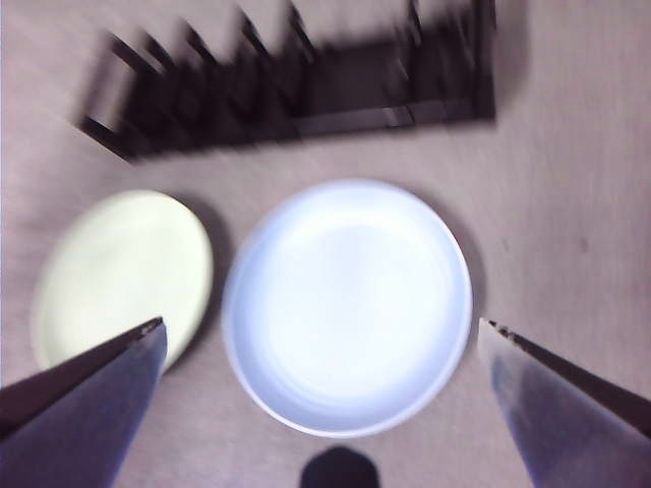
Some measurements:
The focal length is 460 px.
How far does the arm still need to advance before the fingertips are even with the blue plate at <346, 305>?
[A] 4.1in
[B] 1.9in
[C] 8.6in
C
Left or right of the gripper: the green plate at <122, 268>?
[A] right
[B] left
B
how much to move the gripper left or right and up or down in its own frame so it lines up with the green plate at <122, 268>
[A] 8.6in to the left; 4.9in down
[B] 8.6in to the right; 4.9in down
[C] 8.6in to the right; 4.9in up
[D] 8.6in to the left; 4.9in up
A
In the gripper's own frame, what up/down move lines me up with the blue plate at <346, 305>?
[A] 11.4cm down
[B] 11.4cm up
A
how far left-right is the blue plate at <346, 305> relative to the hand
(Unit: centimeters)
1.1cm to the right
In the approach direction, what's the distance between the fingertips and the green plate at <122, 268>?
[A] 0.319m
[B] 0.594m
A
